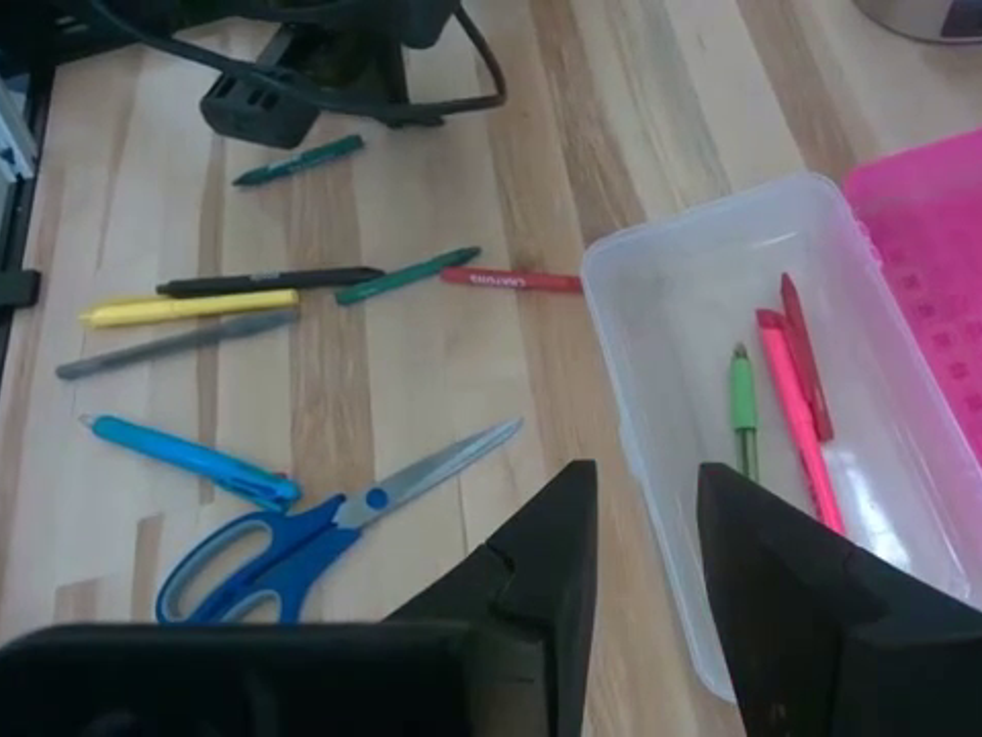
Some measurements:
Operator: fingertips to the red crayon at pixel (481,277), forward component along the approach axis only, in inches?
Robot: 10.7 inches
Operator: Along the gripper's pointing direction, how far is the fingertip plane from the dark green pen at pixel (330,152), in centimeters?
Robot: 35.2 centimeters
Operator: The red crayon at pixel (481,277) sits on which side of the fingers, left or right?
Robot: left
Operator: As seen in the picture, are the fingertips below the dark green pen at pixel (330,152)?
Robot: yes
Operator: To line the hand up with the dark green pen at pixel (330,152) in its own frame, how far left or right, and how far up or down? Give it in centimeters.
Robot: left by 17.5 centimeters and up by 4.0 centimeters
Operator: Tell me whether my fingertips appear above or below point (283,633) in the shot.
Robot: above
